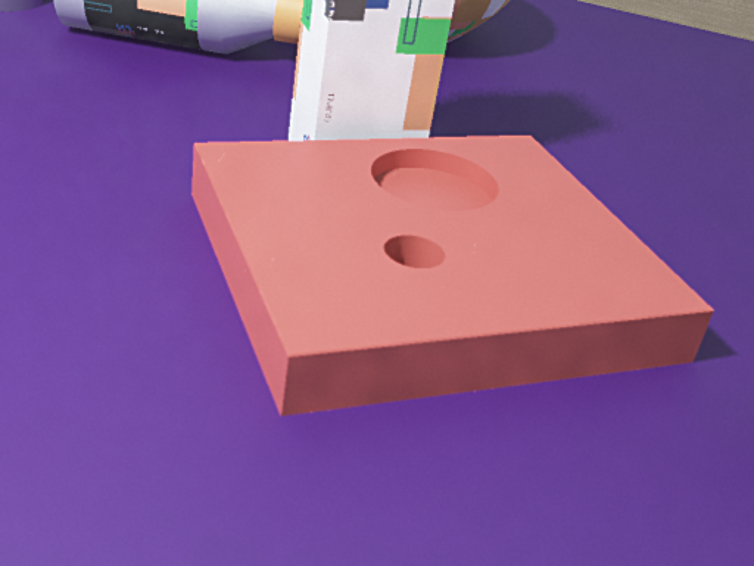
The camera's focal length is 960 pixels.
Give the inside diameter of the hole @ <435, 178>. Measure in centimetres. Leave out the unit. 4.9
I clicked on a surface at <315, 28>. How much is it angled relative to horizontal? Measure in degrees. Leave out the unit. 90
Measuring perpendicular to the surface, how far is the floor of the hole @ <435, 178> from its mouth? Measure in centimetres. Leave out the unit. 0.8
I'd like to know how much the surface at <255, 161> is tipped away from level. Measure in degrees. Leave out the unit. 0
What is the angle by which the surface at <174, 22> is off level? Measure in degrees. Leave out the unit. 74
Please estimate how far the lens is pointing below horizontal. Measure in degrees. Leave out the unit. 33
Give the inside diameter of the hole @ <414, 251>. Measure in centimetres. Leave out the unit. 2.0
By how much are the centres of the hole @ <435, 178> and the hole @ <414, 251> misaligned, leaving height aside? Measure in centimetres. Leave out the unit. 5.6
